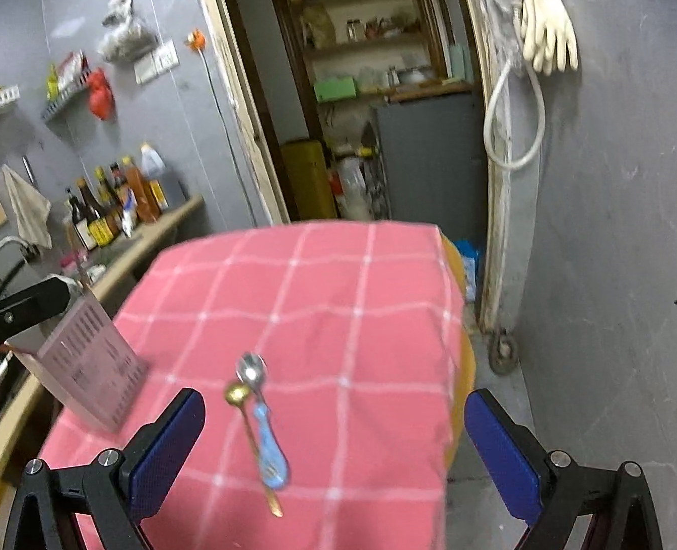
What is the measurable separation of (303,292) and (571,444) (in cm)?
77.1

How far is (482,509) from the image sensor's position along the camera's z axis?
0.66 m

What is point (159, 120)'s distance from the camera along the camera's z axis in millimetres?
788

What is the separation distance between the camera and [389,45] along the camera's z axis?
161.1 cm

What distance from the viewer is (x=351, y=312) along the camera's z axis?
0.34 metres

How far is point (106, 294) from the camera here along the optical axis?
55.4 centimetres

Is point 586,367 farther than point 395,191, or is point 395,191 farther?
point 395,191

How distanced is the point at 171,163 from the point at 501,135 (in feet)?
3.33

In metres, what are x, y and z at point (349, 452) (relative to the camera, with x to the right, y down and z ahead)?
(0.009, 0.136, 0.210)

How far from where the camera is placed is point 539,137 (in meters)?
0.60

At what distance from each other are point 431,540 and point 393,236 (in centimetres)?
39.4

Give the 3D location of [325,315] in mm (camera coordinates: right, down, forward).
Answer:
(-15, 46, 349)

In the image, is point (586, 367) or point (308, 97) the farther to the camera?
point (308, 97)

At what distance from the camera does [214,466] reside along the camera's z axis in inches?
8.59

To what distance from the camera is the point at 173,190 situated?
2.853 feet

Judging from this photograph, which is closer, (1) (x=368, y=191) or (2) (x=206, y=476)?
(2) (x=206, y=476)

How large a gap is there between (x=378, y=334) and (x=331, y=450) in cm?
13.1

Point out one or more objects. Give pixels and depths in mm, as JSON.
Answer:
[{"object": "holder", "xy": [88, 366], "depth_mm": 239}]
